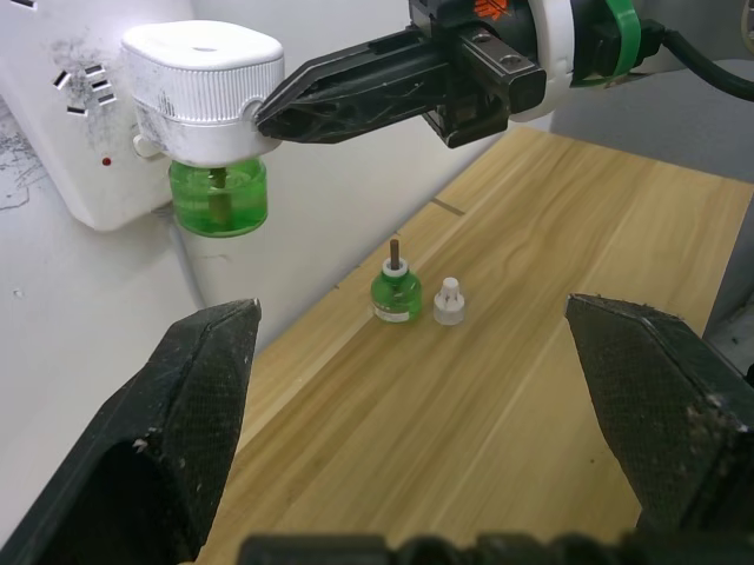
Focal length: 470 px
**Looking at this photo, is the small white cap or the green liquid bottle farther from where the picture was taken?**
small white cap

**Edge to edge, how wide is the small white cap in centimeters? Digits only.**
2.7

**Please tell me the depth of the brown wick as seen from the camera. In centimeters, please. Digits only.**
38.8

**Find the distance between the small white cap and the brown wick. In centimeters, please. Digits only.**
6.4

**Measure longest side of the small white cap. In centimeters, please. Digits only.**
4.3

